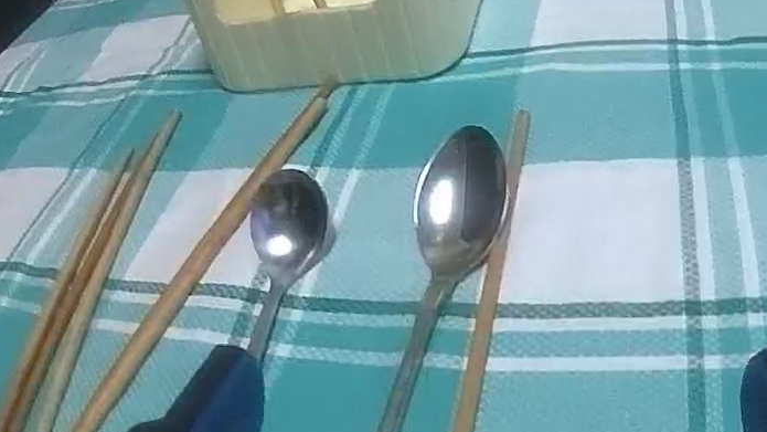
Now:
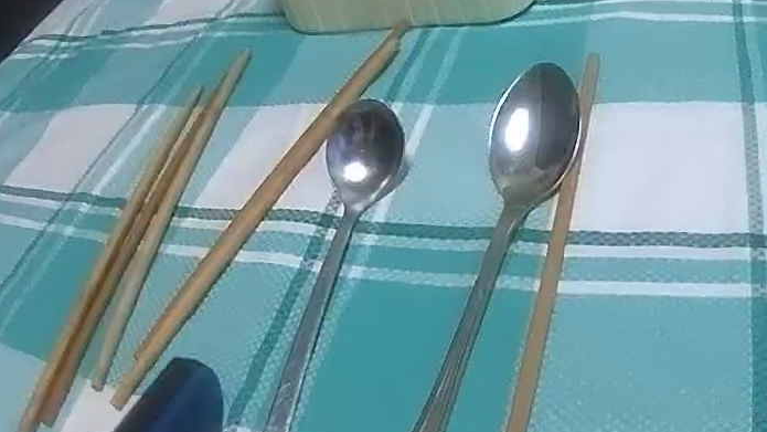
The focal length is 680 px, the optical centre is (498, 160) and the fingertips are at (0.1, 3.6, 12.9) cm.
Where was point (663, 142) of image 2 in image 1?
[595, 204]
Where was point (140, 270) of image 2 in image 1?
[73, 344]
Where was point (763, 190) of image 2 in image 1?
[699, 253]
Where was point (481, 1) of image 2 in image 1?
[409, 56]
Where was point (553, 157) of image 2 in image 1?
[478, 229]
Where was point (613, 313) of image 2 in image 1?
[543, 390]
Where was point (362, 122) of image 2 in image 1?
[284, 194]
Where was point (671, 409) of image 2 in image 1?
out of view
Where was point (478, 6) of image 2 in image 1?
[406, 61]
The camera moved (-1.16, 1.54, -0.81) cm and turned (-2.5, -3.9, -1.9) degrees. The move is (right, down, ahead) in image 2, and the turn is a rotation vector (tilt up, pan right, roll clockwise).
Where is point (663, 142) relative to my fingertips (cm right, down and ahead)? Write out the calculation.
Match in image 1: (595, 204)
Lens distortion: small
Without the rotation = (595, 204) rotated by (2.5, 3.9, 1.9) degrees = (641, 179)
Shift in y = 179 - 142 = 37 px
Pixels from centre = 179 - 160 = 19 px
Depth = (focal length * move down - pixels from centre * move ahead) / shift = (680 * 1.54 - 19 * (-0.81)) / 37 = (1047.2 - (-15.39)) / 37 = 1062.59 / 37 = 28.7 cm
Right of the camera = (x - centre x) * depth / focal length = (663 - 498) * 28.7 / 680 = 7.0 cm
Down from the camera = (y - centre y) * depth / focal length = (142 - 160) * 28.7 / 680 = -0.8 cm
From the fingertips = (right, down, depth) - fingertips = (7.0, -0.8, 28.7) - (0.1, 3.6, 12.9) = (6.9, -4.4, 15.8) cm
If I closed now, would that point be between the fingertips? no
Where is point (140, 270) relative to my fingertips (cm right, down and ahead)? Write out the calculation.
Match in image 1: (73, 344)
Lens distortion: too large to triangulate
Estimated depth ~ 27.3 cm
Right of the camera ~ -16.1 cm
Down from the camera ~ 4.9 cm
From the fingertips = (right, down, depth) - fingertips = (-16.1, 4.9, 27.3) - (0.1, 3.6, 12.9) = (-16.2, 1.3, 14.4) cm
If I closed now, would that point be between the fingertips? no
